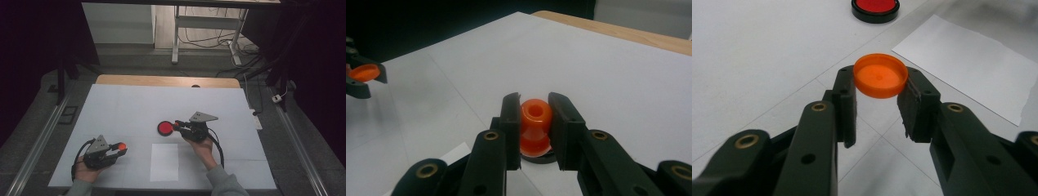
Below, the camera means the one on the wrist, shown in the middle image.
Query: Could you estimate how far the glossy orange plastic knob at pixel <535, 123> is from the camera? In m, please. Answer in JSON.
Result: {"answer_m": 0.089}
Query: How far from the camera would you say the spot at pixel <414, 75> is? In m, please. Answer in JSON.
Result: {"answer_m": 0.341}
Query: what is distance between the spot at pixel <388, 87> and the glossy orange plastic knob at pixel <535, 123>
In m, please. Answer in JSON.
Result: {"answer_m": 0.344}
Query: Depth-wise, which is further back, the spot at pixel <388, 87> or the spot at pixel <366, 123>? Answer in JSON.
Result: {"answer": "spot at pixel <388, 87>"}
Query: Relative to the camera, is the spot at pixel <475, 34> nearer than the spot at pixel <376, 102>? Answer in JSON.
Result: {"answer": false}
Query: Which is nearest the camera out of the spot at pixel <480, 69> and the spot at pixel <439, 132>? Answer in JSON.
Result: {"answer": "spot at pixel <439, 132>"}
